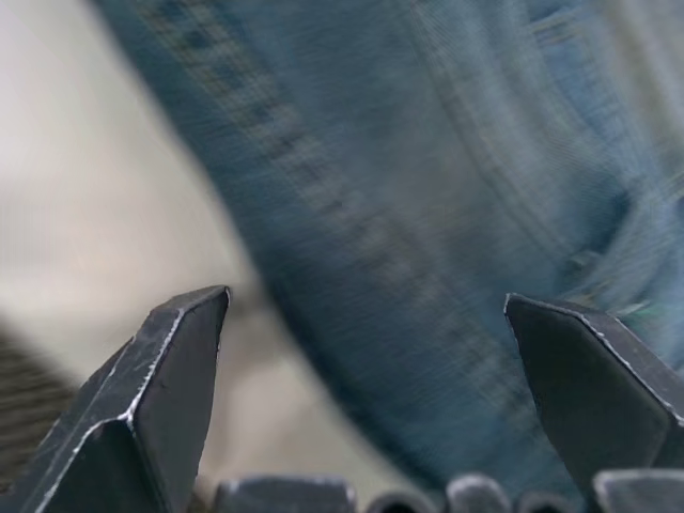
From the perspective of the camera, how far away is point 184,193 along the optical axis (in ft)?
0.32

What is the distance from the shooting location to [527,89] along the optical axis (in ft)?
0.46

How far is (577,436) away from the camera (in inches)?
3.08

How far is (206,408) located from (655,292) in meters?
0.15

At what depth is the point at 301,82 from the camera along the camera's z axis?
102 millimetres

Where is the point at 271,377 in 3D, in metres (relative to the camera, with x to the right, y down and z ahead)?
(-0.019, 0.032, 0.109)

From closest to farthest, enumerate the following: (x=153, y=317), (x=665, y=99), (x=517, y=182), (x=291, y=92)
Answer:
(x=153, y=317), (x=291, y=92), (x=517, y=182), (x=665, y=99)

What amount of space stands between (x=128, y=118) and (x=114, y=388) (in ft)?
0.20

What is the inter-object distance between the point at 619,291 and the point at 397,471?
98mm

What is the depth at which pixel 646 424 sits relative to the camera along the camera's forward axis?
0.06 metres

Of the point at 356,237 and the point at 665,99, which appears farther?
the point at 665,99

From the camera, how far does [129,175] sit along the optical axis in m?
0.09

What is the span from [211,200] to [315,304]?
0.04 m

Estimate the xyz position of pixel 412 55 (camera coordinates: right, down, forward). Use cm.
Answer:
(1.9, -5.7, 12.0)

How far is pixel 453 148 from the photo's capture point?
12.6cm

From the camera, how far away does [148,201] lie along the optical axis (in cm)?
9.5

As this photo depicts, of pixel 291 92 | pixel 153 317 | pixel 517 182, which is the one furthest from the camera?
pixel 517 182

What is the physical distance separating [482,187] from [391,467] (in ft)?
0.27

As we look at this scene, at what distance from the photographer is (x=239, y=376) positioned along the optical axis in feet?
0.35

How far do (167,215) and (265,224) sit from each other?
2.3 centimetres

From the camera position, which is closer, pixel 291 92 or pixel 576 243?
pixel 291 92

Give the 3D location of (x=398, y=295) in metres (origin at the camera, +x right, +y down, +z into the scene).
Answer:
(0.014, 0.011, 0.111)
